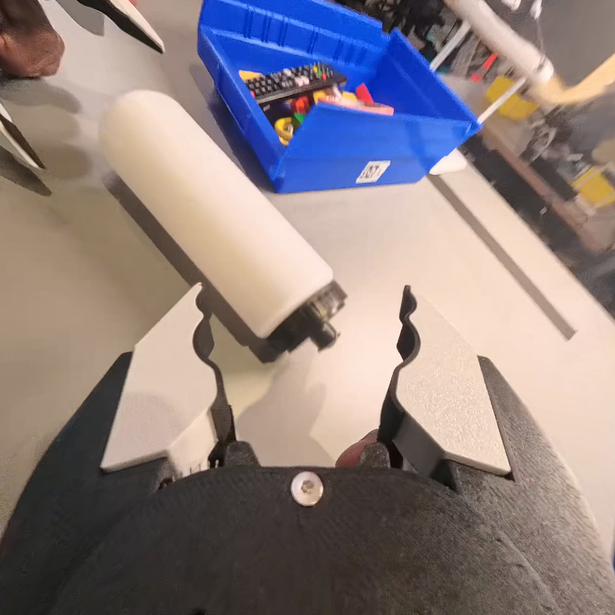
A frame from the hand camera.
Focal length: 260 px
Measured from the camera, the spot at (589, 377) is 14.4 inches away.
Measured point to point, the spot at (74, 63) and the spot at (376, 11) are 205.2 inches apart.
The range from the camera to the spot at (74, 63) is 10.4 inches.
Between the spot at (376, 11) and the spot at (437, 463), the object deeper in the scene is the spot at (376, 11).
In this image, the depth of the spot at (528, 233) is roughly 20.2 inches.
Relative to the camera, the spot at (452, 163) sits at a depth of 19.9 inches.
